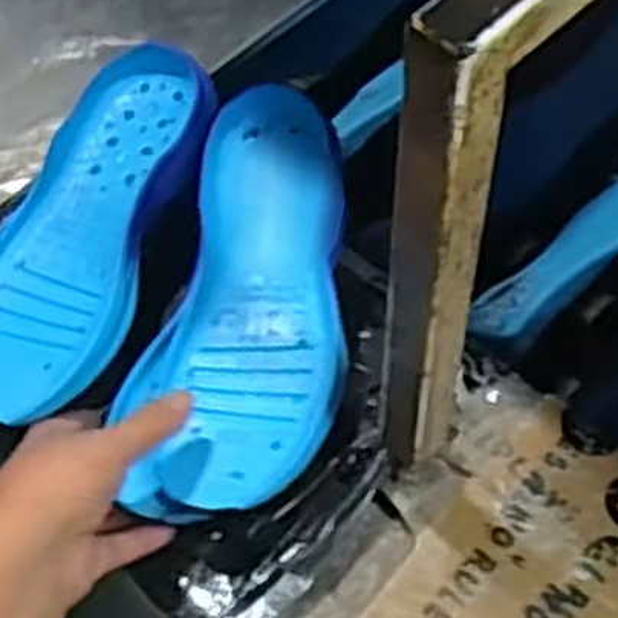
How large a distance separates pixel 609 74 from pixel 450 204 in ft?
1.841

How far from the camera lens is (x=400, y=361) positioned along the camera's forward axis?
0.524 metres

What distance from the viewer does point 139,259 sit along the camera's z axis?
655mm

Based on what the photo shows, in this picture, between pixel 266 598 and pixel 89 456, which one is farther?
pixel 266 598

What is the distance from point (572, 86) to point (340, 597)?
0.500m

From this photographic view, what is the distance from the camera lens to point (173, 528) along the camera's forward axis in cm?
60.2

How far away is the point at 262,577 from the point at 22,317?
0.198 metres

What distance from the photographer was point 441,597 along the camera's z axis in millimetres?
601

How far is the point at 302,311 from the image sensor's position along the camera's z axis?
637 mm

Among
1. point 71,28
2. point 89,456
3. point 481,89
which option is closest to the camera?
point 481,89

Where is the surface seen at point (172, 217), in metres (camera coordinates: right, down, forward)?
(-0.080, -0.053, 0.668)

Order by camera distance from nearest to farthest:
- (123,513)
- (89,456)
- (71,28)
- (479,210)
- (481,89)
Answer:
(481,89) → (479,210) → (89,456) → (123,513) → (71,28)

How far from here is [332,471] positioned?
63.1cm

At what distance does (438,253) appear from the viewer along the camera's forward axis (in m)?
0.441

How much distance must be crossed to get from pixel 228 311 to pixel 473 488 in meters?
0.162

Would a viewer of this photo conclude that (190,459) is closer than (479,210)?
No

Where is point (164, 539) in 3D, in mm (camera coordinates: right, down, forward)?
(-75, 118, 599)

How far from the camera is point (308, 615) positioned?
1.964ft

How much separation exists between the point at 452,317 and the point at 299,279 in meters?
0.172

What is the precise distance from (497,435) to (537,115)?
14.56 inches

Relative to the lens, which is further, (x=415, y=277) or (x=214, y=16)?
(x=214, y=16)

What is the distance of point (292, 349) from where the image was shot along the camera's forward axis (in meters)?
0.627

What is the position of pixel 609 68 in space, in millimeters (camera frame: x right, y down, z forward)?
(238, -191, 924)
